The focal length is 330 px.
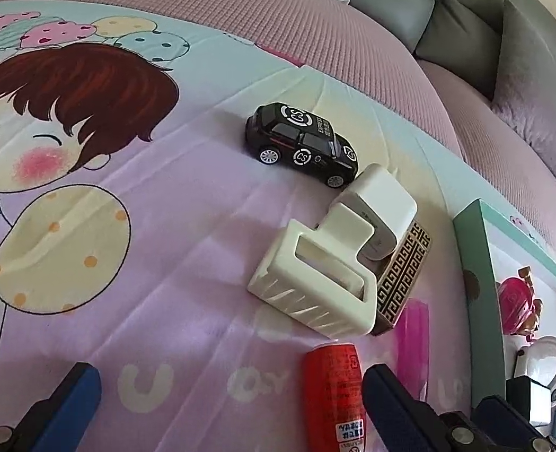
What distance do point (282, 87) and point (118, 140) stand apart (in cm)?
13.9

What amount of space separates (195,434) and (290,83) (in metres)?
0.247

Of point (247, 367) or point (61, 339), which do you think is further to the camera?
point (247, 367)

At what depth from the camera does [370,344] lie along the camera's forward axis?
15.1cm

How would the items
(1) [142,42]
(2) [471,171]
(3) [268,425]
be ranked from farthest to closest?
1. (2) [471,171]
2. (1) [142,42]
3. (3) [268,425]

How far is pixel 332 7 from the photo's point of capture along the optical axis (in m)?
0.509

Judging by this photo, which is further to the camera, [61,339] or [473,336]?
[473,336]

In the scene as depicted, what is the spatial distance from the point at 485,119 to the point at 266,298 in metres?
0.661

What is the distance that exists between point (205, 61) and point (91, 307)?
19.7 centimetres

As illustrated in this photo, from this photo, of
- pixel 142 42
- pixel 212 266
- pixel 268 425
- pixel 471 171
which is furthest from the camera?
pixel 471 171

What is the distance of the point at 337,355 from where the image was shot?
12.3 centimetres

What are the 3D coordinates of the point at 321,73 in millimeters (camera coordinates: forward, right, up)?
(299, 48, 153)

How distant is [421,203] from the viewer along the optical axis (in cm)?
23.0

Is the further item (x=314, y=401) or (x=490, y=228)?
(x=490, y=228)

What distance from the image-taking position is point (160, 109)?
174mm

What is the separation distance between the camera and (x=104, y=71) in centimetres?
17.6

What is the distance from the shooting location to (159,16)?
0.862 feet

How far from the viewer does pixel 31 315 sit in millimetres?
94

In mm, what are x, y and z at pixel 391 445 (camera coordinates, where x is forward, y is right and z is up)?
(82, 39, -67)

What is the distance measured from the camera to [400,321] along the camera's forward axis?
0.163 metres

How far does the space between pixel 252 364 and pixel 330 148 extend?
0.124m

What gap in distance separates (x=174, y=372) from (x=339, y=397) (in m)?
0.065

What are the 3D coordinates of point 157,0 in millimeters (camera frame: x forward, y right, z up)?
(306, -129, 282)
